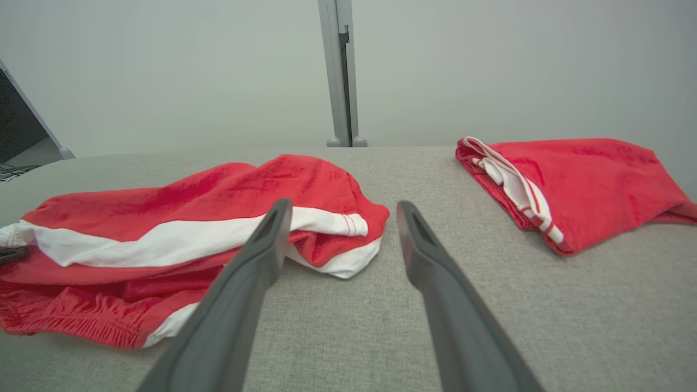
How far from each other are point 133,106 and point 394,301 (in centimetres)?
90.7

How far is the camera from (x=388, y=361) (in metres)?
0.167

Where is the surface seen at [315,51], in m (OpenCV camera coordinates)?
(-0.069, -0.310, 0.591)

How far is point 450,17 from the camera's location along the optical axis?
51.6cm

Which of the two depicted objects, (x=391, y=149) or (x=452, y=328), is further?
(x=391, y=149)

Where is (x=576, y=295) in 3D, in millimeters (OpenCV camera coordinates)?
(170, 78, 190)

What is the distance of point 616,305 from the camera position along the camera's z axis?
18.2cm

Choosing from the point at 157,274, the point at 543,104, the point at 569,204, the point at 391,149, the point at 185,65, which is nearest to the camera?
the point at 157,274

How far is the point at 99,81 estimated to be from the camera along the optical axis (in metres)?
0.713

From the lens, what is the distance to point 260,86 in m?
0.654

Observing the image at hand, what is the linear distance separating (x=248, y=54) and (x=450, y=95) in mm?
474

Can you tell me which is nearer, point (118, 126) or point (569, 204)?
point (569, 204)

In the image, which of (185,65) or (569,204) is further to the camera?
(185,65)

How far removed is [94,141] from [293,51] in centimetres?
76.7

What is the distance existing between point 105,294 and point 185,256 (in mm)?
74

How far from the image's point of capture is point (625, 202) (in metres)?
0.241

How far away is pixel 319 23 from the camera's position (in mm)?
557

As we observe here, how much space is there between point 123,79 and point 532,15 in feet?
3.206

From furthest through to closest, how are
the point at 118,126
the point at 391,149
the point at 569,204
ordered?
the point at 118,126 > the point at 391,149 > the point at 569,204

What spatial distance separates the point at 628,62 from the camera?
0.501m

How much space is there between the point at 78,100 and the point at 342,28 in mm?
823

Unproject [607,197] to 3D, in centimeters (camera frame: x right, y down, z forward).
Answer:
(24.9, 0.6, 24.4)

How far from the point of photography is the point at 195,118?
738 mm
